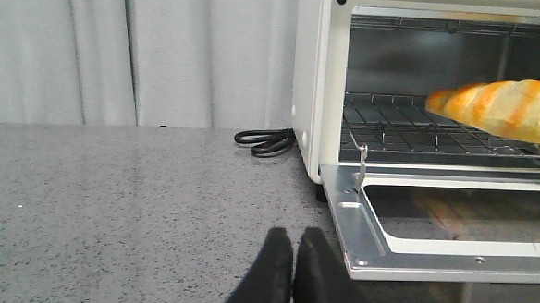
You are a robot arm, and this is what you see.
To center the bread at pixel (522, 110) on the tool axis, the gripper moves 0.203 m right and 0.052 m down.
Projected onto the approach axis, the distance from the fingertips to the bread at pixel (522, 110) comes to 0.284 m.
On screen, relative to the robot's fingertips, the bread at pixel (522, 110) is higher.
